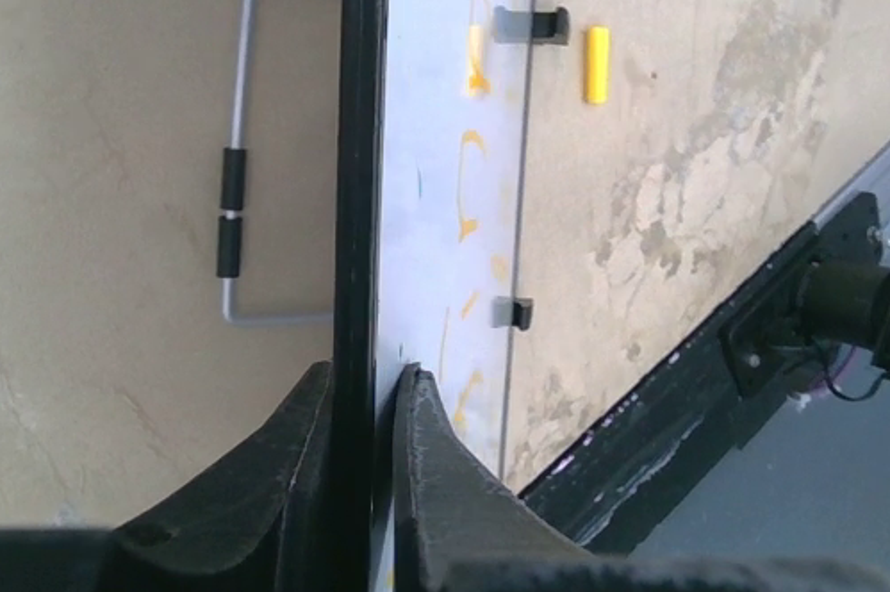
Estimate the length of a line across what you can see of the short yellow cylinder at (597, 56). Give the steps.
Actual size ≈ 4.2 cm
Opposite edges: (596, 104), (598, 27)
Size in pixels = √((598 − 596)² + (104 − 27)²) = 77 px
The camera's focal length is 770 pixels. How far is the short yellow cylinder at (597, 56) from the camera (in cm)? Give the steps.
Depth = focal length × actual size / size in pixels = 770 × 4.2 / 77 = 42.0 cm
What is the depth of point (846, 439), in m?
0.69
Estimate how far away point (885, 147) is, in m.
0.64
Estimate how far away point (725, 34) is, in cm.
49.6
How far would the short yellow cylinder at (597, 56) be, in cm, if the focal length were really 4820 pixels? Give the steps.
Depth = focal length × actual size / size in pixels = 4820 × 4.2 / 77 = 262.9 cm
